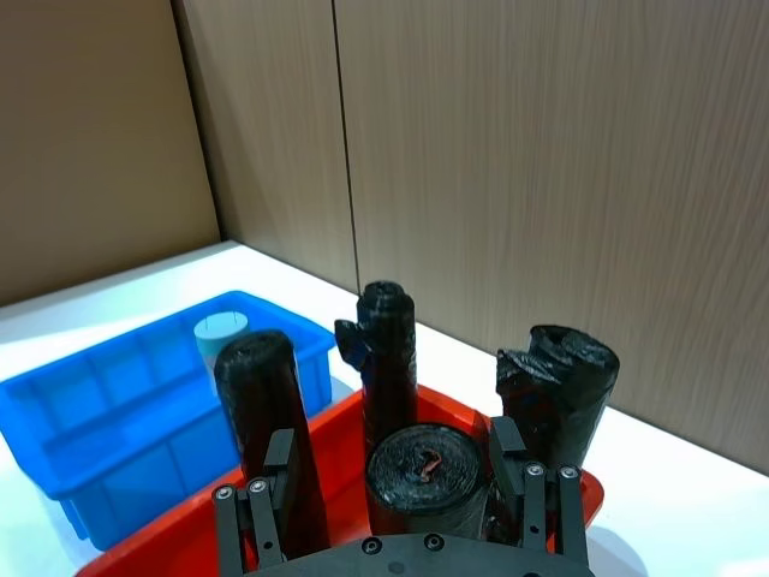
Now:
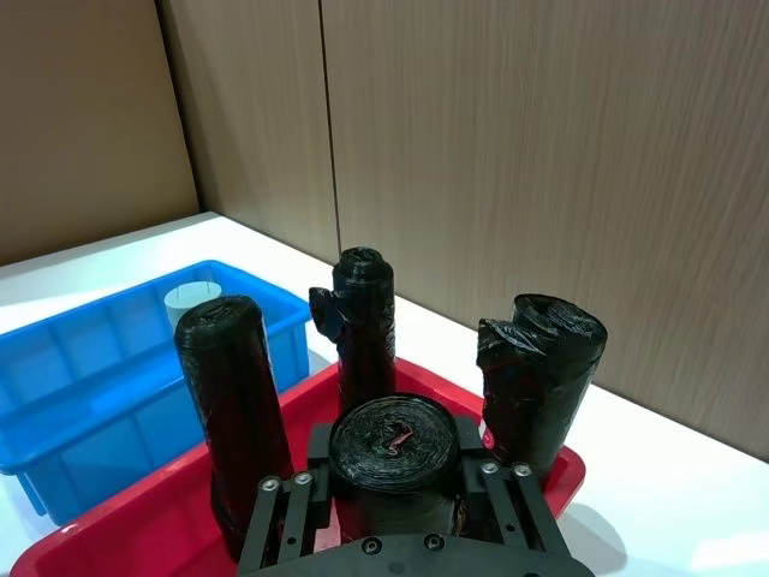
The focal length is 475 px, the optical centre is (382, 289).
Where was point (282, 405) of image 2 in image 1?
[311, 432]
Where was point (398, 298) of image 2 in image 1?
[417, 325]
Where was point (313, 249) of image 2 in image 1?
[331, 276]
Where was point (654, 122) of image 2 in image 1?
[659, 155]
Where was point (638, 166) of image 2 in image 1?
[646, 196]
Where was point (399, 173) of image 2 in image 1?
[415, 204]
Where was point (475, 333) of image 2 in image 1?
[492, 358]
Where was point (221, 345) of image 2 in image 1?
[258, 378]
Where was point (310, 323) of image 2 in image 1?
[333, 352]
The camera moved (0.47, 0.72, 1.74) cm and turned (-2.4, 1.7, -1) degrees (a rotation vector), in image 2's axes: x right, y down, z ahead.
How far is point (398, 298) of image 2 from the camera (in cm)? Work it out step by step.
Match in image 1: (417, 325)
Lens distortion: small
With the camera's turn undone = (417, 325) rotated by (2.4, -1.7, 1) degrees = (402, 305)
Shift in y = 305 - 298 = 7 px, too small to triangulate
Estimated depth ~ 59.1 cm
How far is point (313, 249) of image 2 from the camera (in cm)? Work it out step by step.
Match in image 1: (331, 276)
Lens distortion: small
With the camera's turn undone = (331, 276) rotated by (2.4, -1.7, 1) degrees = (317, 255)
Shift in y = 255 - 249 = 6 px, too small to triangulate
Estimated depth ~ 69.7 cm
